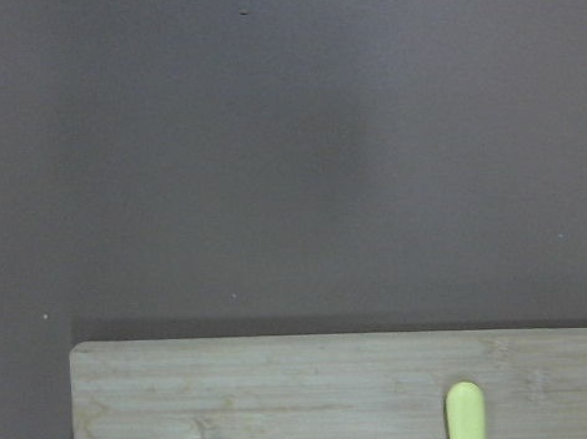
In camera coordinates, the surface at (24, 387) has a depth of 0.345 m.
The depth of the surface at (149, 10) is 0.334 m.
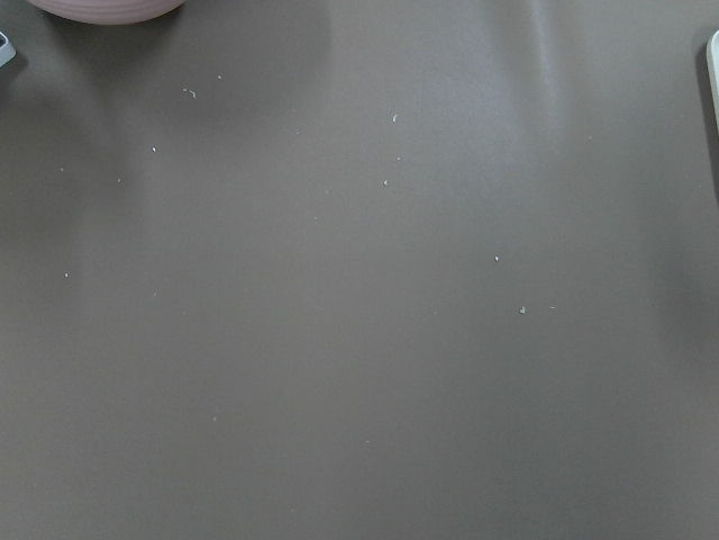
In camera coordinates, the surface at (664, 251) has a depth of 0.483 m.
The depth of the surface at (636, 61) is 0.522 m.
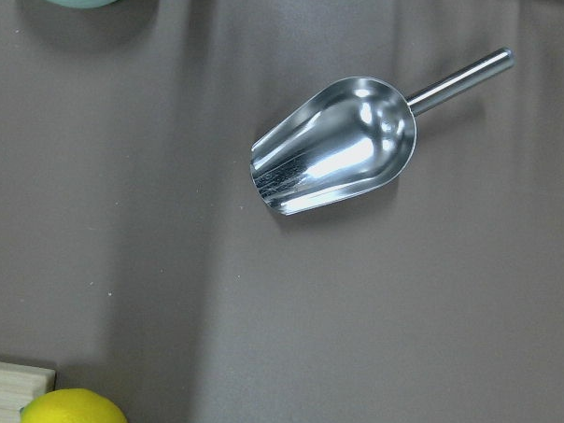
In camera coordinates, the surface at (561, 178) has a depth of 0.409 m.
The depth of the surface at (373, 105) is 0.376 m.
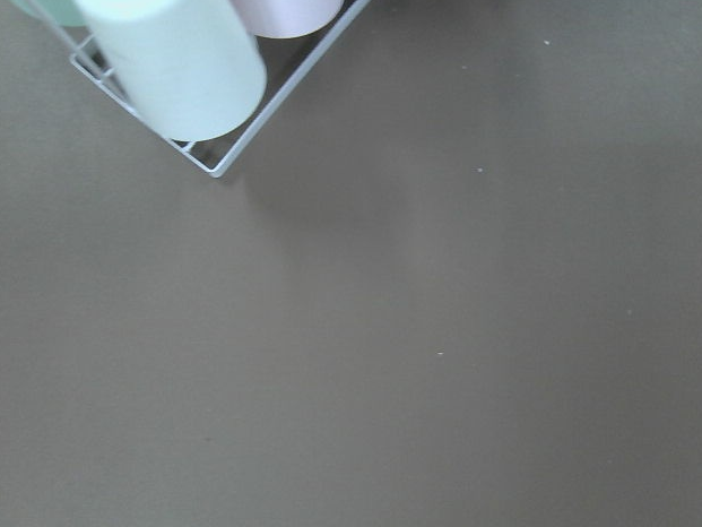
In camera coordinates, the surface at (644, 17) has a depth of 0.389 m.
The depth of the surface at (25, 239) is 0.366 m.
